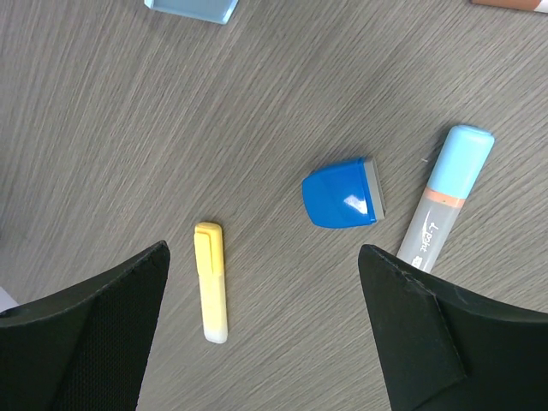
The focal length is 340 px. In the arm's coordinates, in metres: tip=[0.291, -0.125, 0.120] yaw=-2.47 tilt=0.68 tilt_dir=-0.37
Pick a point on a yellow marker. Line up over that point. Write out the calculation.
Yellow marker: pixel (208, 233)
Spot straight below the gripper: (316, 199)
Gap right in the image ≈ -0.091 m
Gap up in the image ≈ -0.040 m
Image right, in the arm's axes = (cos(yaw), sin(yaw)) = (cos(-2.47), sin(-2.47)) = (-0.783, -0.622)
Image up, in the arm's axes = (-sin(yaw), cos(yaw)) = (0.622, -0.783)
Move = gap right · image right + gap up · image up = -0.091 · (-0.783, -0.622) + (-0.040) · (0.622, -0.783) = (0.046, 0.088) m
Goal = tip + move = (0.291, -0.125) + (0.046, 0.088) = (0.337, -0.037) m
Distance to move = √(0.046² + 0.088²) = 0.099 m
Lined up before moving (within 0.02 m)? 0.099 ≥ 0.02, so no
